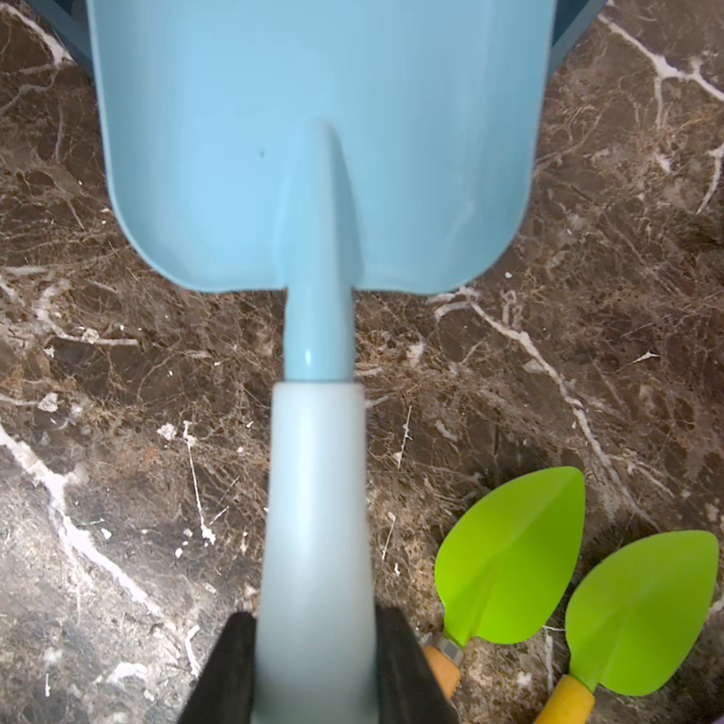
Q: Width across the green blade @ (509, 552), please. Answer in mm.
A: It's about 81 millimeters across.
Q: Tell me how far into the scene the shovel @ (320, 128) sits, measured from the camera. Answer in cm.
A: The depth is 8.9 centimeters.
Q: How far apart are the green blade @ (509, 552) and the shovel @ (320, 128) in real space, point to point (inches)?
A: Looks like 9.5 inches.
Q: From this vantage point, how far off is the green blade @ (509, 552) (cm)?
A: I'd say 25.2 centimeters.
